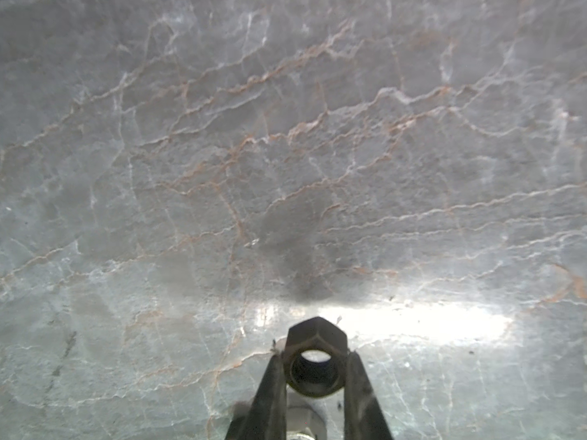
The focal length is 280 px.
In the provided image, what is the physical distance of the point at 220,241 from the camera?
4.50 inches

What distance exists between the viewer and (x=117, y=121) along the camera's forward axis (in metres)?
0.107

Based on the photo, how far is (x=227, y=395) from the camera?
0.133 m

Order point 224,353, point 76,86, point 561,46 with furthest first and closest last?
point 224,353 > point 76,86 > point 561,46

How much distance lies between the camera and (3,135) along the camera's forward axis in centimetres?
11.5

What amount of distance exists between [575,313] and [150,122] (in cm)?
17.9

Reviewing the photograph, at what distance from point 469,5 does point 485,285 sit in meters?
0.094

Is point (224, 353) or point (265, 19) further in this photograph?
point (224, 353)

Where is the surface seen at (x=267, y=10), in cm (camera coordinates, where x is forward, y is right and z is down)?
(9.1, -0.9, -6.6)

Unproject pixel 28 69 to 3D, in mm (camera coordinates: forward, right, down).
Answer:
(107, -97, -52)

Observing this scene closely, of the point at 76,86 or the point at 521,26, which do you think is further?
the point at 76,86

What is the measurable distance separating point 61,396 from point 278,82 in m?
0.172

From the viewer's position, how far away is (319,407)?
129mm

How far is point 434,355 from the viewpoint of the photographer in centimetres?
11.5

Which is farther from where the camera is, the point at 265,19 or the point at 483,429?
the point at 483,429

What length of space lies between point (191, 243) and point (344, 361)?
0.237 ft

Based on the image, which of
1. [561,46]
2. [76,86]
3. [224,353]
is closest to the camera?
[561,46]

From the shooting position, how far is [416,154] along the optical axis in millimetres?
96

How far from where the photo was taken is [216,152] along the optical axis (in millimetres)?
105

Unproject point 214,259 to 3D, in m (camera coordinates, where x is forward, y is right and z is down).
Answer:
(0.117, -0.032, 0.015)

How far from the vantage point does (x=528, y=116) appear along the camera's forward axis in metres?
0.088

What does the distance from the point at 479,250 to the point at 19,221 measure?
0.187 m

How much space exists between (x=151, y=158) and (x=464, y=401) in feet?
0.532
